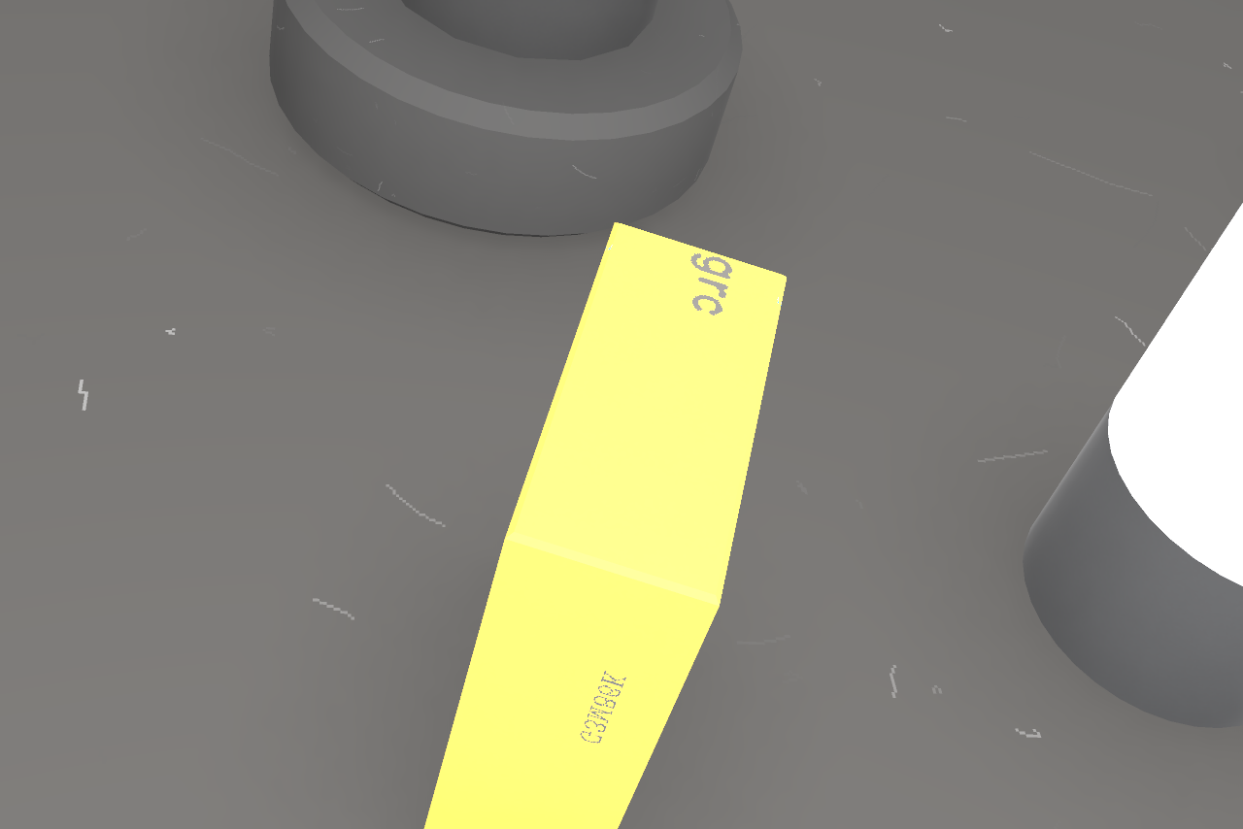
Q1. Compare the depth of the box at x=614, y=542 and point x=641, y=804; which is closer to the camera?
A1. box at x=614, y=542

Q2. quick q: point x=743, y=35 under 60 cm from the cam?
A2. Yes.

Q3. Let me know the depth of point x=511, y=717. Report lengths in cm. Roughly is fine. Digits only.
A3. 21

